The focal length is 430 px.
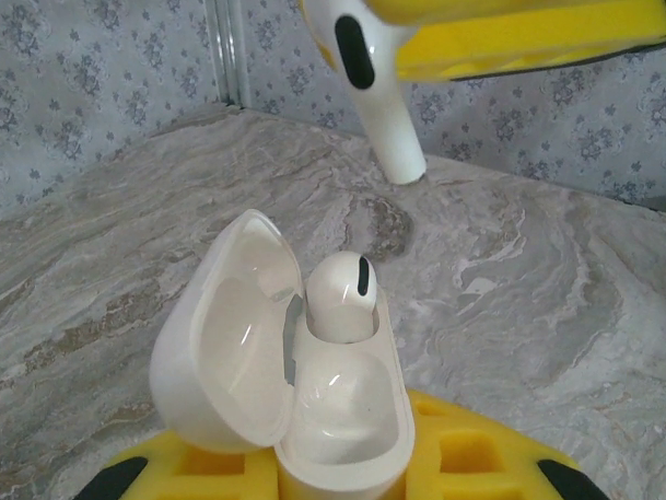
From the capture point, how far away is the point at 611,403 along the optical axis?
1.054ft

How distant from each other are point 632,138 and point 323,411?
645mm

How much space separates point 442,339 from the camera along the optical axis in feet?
1.194

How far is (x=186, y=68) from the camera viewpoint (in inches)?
27.13

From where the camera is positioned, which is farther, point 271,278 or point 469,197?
point 469,197

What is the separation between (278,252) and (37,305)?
1.258 feet

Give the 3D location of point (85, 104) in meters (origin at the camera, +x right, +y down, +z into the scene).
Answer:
(-0.321, -0.189, 0.555)

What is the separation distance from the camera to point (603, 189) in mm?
603

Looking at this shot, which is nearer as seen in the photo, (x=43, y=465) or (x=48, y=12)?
(x=43, y=465)

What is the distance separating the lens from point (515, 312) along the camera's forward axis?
0.388 metres

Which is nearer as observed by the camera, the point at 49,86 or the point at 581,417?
the point at 581,417

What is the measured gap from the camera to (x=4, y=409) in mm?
308

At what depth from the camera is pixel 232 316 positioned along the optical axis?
68 millimetres

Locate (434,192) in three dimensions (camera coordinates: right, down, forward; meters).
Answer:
(0.126, -0.072, 0.534)

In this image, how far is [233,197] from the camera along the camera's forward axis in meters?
0.517

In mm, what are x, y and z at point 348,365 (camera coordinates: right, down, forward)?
(3, 20, 74)

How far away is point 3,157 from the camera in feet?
1.591

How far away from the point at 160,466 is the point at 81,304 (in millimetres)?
384

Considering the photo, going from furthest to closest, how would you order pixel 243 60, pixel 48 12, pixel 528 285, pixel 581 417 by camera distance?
pixel 243 60
pixel 48 12
pixel 528 285
pixel 581 417

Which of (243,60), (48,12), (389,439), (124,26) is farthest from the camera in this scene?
(243,60)

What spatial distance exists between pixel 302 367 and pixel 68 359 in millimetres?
346

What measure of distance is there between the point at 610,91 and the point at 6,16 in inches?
27.48

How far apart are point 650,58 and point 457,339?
42.2 centimetres
